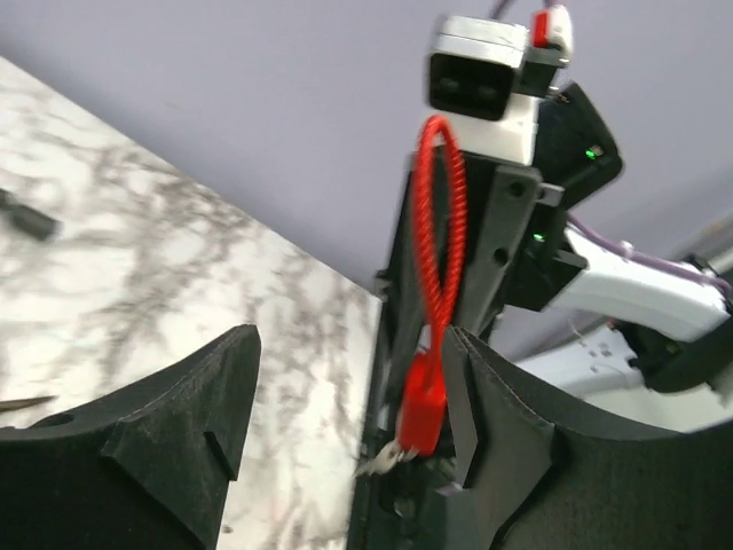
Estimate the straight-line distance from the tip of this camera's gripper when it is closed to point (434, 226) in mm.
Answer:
90

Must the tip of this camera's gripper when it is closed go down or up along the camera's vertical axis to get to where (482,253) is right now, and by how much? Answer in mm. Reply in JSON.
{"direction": "up", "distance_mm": 32}

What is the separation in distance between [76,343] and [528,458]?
0.515m

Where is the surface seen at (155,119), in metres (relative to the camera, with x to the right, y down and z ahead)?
(-0.333, -0.249, 0.689)

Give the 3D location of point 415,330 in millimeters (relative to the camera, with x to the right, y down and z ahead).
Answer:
(20, 23, 204)

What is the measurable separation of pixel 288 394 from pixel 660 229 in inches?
24.61

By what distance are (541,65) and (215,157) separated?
0.622 meters

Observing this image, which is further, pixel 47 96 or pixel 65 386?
pixel 47 96

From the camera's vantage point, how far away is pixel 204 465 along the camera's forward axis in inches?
3.88

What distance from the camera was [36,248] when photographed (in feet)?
1.625

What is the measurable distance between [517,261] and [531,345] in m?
0.725

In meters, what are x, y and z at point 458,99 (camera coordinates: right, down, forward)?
(0.043, -0.089, 0.219)

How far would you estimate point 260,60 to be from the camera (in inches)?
24.58

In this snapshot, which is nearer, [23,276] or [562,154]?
[562,154]

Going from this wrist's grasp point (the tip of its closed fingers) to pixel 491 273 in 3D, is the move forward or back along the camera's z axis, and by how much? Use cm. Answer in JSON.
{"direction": "forward", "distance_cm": 6.3}

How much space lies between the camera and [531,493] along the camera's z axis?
0.227ft

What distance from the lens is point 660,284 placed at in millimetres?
391

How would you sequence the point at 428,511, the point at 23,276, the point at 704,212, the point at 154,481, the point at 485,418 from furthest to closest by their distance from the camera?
1. the point at 704,212
2. the point at 428,511
3. the point at 23,276
4. the point at 485,418
5. the point at 154,481

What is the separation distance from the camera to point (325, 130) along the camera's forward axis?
2.221 feet

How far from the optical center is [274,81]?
2.100 ft

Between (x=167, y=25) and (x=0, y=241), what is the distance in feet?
1.164

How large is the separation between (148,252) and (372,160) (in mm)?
350

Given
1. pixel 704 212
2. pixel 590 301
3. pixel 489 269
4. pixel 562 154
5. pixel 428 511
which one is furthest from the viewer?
pixel 704 212

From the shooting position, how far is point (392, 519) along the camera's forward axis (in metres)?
0.565

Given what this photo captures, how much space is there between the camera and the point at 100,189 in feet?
1.951

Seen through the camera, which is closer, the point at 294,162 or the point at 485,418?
the point at 485,418

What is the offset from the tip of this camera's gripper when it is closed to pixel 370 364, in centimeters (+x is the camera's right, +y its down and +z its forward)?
(0.7, 11.6, 57.0)
